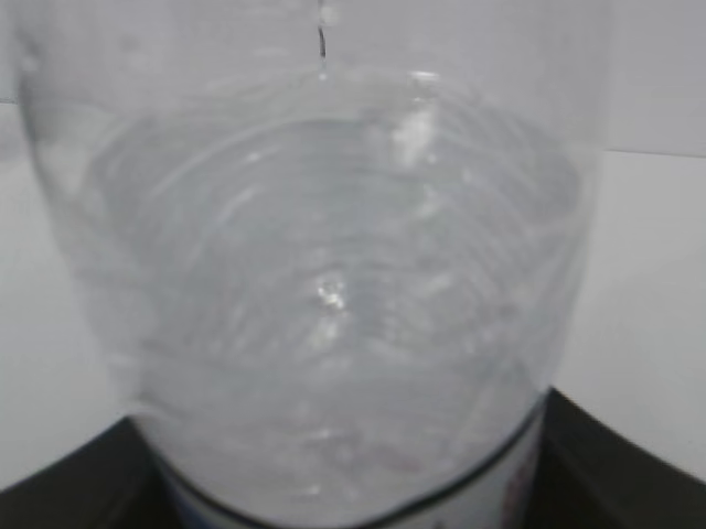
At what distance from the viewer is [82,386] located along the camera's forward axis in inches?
10.07

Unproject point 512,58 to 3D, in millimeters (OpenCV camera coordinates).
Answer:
(115, -137, 400)

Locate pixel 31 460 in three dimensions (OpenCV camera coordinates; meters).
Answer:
(-0.134, 0.089, 0.225)

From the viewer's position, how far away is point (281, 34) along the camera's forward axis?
1.378ft

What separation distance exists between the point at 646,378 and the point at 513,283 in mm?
83

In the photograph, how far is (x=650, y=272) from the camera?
315 millimetres

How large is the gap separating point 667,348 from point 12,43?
53.3 cm

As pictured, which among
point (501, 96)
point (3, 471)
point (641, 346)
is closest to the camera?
point (3, 471)

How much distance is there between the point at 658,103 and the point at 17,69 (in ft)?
1.718

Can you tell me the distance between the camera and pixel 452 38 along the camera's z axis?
39.7cm

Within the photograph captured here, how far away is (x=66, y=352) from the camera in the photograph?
0.272 metres

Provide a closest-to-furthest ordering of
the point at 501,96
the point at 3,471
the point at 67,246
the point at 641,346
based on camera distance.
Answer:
the point at 3,471, the point at 641,346, the point at 67,246, the point at 501,96

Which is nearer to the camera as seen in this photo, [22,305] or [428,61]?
[22,305]

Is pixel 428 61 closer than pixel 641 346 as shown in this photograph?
No

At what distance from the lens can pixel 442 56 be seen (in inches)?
16.08

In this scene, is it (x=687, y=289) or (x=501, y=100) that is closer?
(x=687, y=289)

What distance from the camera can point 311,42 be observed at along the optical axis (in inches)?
16.52

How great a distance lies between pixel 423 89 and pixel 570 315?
0.719ft

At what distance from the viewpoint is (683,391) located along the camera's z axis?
9.77 inches

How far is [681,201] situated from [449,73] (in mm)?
186

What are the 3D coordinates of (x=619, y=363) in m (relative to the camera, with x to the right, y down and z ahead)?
(0.127, 0.057, 0.263)

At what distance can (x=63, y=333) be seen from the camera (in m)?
0.282

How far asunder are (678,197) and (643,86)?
0.085 m
